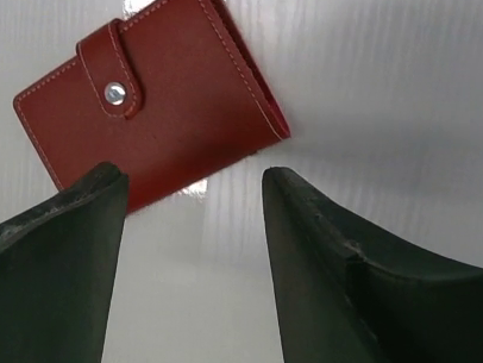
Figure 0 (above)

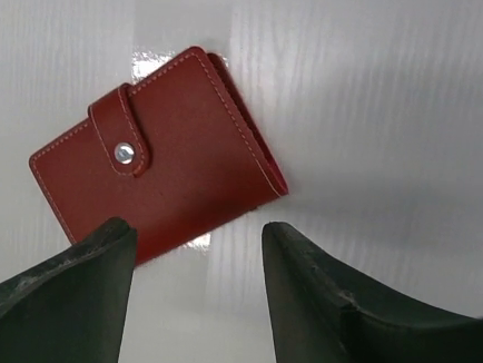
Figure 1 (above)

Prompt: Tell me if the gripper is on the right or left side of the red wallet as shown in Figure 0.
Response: Right

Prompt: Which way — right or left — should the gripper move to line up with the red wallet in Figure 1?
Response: Left

